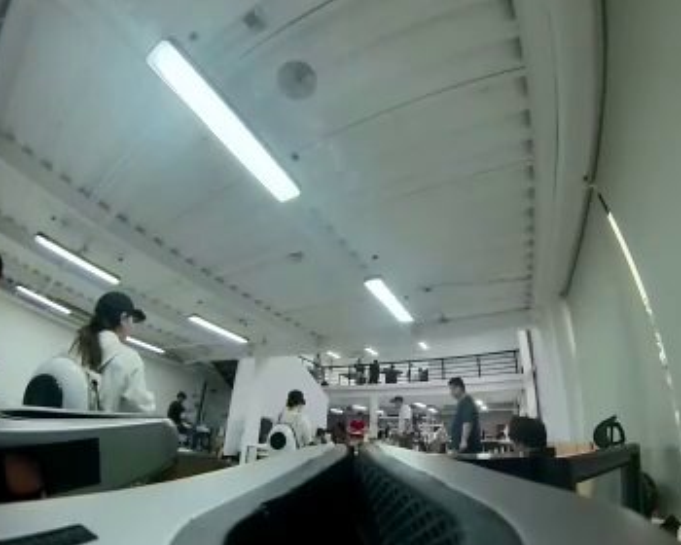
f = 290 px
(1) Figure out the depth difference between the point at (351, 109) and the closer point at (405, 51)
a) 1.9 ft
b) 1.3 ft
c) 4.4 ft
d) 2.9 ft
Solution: b
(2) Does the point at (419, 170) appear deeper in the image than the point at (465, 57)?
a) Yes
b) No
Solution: a
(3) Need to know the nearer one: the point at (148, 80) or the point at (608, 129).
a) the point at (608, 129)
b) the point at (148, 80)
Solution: a
